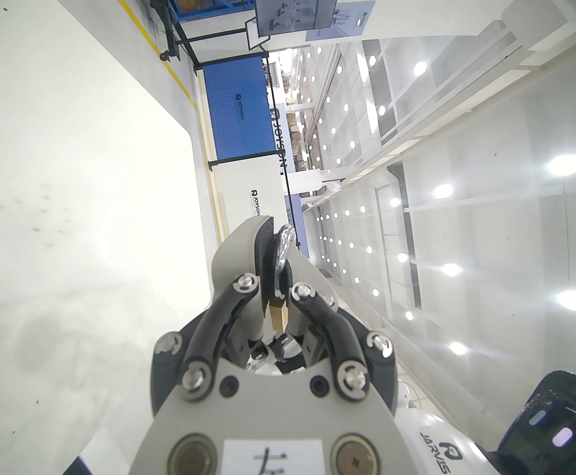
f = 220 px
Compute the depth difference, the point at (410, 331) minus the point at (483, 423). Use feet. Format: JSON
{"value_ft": 5.8}
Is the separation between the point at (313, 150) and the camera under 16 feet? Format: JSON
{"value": false}
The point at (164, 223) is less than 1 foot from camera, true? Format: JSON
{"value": false}
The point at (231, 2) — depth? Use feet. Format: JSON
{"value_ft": 7.4}
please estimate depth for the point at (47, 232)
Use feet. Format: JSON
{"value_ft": 0.8}
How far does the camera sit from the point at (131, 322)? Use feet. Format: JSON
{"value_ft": 1.2}
